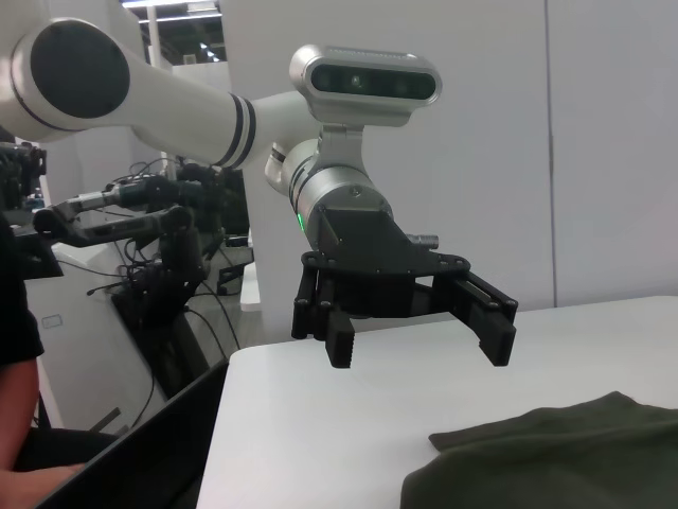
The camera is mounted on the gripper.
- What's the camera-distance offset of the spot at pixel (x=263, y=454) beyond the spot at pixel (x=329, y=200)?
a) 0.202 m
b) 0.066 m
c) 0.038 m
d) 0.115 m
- d
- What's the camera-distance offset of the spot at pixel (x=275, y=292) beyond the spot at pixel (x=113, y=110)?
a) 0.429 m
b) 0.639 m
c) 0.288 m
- a
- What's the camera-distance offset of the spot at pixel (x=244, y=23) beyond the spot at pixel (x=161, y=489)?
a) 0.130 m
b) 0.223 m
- a
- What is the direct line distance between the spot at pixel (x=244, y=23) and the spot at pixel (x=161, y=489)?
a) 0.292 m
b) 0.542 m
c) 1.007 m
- b
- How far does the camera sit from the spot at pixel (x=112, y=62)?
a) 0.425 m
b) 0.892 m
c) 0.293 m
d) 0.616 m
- a
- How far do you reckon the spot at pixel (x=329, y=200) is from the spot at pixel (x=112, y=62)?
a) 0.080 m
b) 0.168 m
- b
